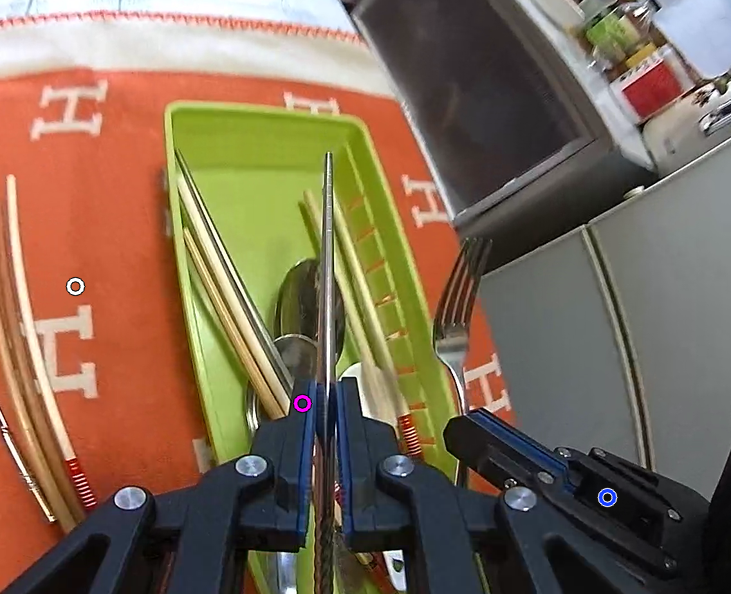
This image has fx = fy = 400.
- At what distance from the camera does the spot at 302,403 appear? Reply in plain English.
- The spot at 302,403 sits about 10.4 cm away.
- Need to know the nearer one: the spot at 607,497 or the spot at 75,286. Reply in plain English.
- The spot at 607,497 sits closer.
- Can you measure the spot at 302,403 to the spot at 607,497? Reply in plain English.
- 13.4 cm
